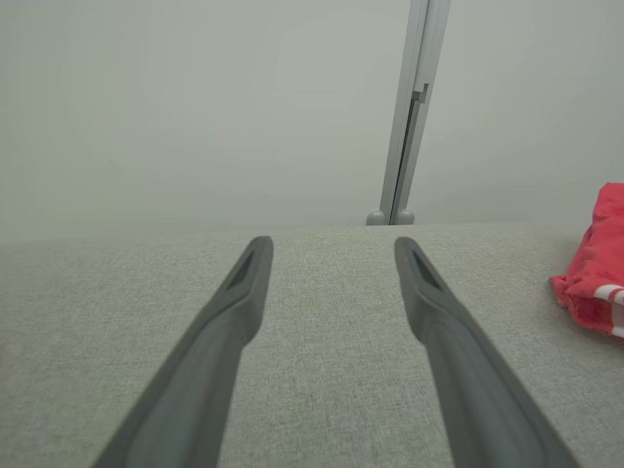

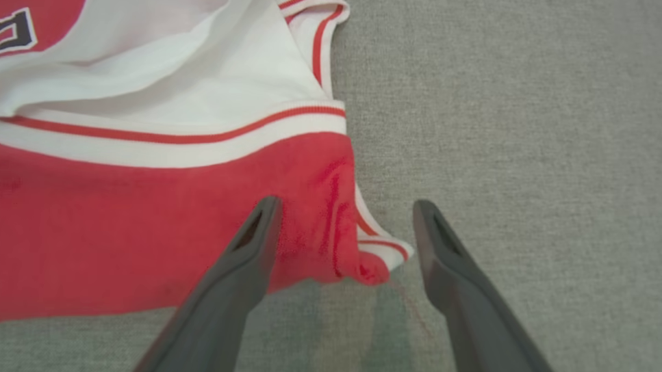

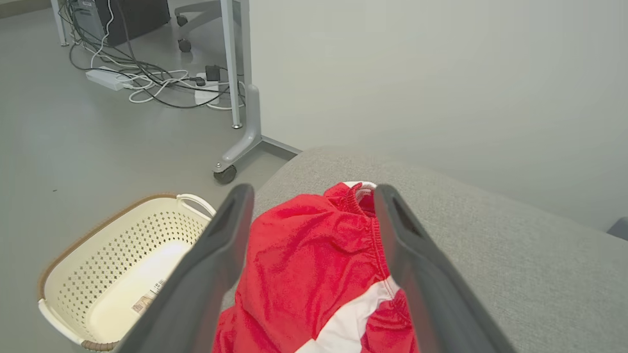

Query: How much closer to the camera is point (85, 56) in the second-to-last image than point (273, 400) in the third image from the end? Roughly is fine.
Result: 4cm
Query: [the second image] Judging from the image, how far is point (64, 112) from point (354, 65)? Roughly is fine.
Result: Approximately 13cm
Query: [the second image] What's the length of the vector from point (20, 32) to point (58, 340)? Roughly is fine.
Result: Approximately 14cm
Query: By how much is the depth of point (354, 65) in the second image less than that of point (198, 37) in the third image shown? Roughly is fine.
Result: 164cm
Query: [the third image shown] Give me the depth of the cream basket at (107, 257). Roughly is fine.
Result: Approximately 65cm
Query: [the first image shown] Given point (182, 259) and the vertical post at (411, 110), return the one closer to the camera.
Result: Point (182, 259)
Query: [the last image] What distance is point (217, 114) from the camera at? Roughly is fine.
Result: Approximately 124cm
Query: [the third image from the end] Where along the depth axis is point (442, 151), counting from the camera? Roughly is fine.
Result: Approximately 62cm
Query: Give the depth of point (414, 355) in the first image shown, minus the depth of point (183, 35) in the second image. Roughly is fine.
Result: 6cm
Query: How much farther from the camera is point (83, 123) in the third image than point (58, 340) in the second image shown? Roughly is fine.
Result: 108cm
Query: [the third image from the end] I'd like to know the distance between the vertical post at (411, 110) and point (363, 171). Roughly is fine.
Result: Approximately 15cm
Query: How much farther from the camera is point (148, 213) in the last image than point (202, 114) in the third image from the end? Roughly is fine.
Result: 16cm
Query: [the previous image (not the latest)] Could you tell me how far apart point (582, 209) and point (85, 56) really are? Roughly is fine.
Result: Approximately 23cm
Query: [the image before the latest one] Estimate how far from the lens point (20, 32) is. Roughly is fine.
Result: Approximately 16cm
